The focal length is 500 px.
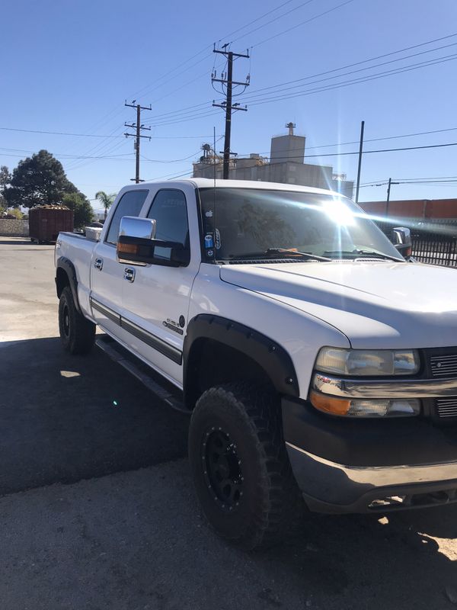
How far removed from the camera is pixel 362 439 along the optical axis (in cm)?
200

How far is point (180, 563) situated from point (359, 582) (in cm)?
90

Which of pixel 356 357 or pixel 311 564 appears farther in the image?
pixel 311 564

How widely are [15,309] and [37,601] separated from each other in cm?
757

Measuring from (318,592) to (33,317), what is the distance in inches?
285

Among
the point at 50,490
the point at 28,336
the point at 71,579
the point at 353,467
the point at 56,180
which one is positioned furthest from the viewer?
the point at 56,180

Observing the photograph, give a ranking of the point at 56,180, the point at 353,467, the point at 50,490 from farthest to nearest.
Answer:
the point at 56,180
the point at 50,490
the point at 353,467

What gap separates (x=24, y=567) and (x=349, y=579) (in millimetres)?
1617

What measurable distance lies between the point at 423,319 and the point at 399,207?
52.4 m

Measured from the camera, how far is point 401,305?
7.22 feet

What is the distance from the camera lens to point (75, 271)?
5773 mm

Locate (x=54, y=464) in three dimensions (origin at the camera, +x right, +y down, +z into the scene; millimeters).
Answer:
(-1222, 1120, 3516)

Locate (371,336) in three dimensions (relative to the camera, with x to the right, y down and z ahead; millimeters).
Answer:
(585, 129, 2051)

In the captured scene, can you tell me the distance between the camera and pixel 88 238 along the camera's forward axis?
19.0 feet

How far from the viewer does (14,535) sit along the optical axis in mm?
2740

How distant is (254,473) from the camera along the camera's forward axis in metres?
2.39

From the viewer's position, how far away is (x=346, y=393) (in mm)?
2039

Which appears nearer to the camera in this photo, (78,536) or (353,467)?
(353,467)

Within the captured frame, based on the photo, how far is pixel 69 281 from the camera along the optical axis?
5.93 metres

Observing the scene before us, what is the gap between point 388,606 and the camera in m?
2.33

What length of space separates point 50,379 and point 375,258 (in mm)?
3614

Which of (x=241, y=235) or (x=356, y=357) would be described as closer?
(x=356, y=357)

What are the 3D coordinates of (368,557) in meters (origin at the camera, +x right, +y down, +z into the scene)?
(0.75, 1.36, 2.70)
